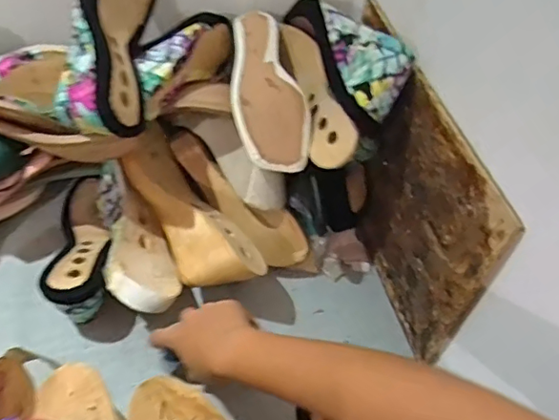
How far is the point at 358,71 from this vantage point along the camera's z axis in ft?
1.867

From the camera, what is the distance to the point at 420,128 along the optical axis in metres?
0.578

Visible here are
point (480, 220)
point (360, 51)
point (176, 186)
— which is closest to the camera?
point (480, 220)

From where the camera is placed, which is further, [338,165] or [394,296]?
[394,296]

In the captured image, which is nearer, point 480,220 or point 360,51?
point 480,220

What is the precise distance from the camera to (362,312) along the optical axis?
2.204 ft

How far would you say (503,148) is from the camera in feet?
1.637

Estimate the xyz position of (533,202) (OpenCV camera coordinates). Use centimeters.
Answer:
(22.9, -0.6, 50.0)

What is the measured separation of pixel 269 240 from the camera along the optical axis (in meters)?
0.680

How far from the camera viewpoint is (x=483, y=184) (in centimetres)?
48.1

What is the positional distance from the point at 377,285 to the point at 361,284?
0.021 m

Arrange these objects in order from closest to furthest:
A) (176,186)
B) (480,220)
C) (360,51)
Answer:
(480,220) < (360,51) < (176,186)

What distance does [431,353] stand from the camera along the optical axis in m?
0.607

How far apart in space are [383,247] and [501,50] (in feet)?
1.017

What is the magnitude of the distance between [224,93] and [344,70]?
0.142 meters

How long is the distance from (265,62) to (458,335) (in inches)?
14.39

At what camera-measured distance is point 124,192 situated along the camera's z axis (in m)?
0.656

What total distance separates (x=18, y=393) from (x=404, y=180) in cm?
43.9

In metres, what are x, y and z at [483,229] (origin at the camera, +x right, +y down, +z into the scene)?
(0.178, 0.017, 0.486)

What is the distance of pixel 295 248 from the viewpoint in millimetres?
687

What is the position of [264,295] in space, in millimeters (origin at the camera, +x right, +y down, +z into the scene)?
(-19, 107, 689)

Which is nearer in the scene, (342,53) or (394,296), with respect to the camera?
(342,53)

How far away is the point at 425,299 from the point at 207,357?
251 mm
